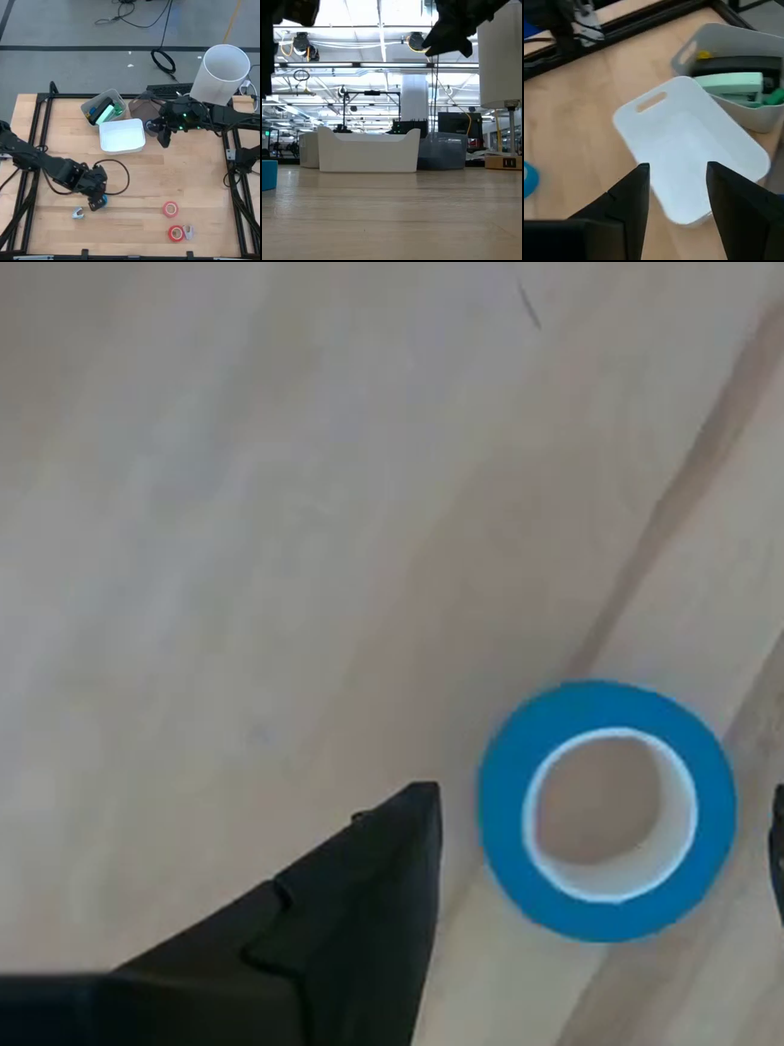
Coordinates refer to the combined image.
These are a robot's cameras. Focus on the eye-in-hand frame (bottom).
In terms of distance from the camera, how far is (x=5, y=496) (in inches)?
8.11

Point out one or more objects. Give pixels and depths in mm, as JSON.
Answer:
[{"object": "blue tape roll", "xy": [609, 809], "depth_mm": 202}]

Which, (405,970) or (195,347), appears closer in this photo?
(405,970)

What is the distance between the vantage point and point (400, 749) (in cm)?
20.4

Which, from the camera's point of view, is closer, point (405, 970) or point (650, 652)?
point (405, 970)

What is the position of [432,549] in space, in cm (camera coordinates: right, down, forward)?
(1.1, -2.7, 20.2)

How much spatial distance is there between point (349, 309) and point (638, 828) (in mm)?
153

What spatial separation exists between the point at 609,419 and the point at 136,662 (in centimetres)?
13.5

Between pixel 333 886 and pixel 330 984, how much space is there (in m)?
0.011

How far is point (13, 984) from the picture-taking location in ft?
0.127

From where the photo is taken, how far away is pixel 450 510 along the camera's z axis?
201 millimetres

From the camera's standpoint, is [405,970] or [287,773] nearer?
[405,970]

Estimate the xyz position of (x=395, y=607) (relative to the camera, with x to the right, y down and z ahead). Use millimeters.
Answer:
(2, -12, 203)

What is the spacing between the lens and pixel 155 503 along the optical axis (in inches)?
8.05

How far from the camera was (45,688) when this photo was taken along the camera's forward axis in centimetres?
20.7

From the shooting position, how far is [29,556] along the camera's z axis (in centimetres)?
20.6

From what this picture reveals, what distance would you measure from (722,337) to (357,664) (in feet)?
0.425

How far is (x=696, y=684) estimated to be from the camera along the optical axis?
7.85 inches
